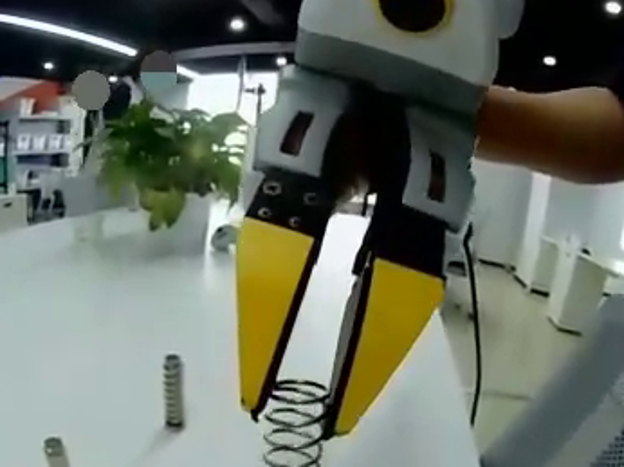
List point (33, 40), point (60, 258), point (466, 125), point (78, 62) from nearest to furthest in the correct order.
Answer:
point (466, 125) < point (60, 258) < point (33, 40) < point (78, 62)

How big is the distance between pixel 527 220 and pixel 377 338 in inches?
220.15

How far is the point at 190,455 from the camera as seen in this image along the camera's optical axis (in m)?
0.210

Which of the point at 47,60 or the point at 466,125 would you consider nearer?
the point at 466,125

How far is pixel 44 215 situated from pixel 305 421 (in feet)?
15.340

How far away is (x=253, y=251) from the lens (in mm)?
98

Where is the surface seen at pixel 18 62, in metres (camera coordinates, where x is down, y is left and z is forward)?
(-2.610, 3.801, 3.655)

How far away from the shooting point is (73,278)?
1.768ft

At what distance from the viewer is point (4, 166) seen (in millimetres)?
2819

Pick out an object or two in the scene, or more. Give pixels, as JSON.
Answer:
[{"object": "spring", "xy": [293, 466]}]

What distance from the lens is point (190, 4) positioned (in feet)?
12.723

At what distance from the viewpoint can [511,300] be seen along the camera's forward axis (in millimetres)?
3929

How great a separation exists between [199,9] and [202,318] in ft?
15.775

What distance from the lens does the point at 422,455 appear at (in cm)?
23.5

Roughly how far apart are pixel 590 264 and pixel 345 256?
11.221ft

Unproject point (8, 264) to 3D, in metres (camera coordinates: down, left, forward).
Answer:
(0.025, 0.610, 0.592)

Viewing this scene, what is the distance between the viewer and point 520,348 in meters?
2.589

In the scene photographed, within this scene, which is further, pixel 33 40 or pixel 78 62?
pixel 78 62
